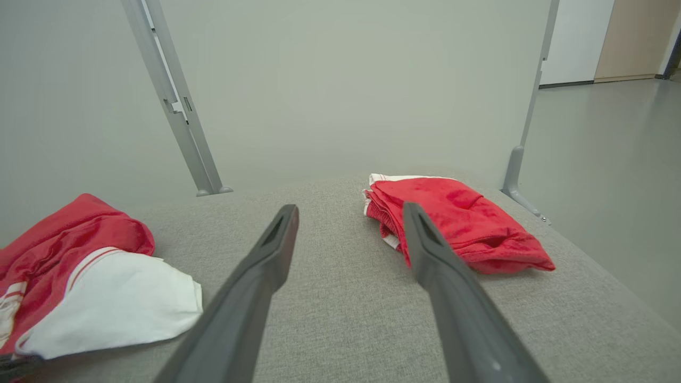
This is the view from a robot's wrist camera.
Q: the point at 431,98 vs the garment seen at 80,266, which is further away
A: the point at 431,98
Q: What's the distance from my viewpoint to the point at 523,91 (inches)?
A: 30.2 inches
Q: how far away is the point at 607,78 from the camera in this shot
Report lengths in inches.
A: 100.3 inches
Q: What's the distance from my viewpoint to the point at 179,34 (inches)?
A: 23.4 inches
